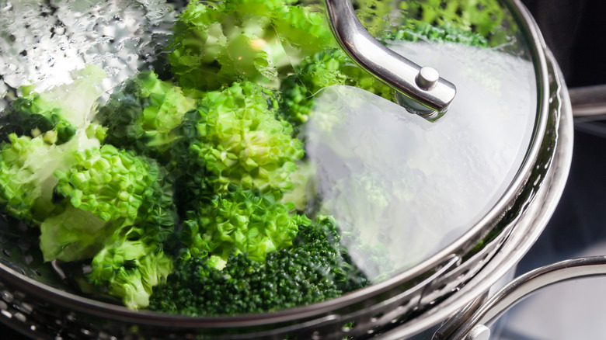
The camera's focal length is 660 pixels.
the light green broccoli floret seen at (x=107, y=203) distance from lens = 225 millimeters.
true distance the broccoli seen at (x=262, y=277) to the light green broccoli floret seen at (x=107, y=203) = 59 millimeters.
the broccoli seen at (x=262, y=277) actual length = 68 millimeters.
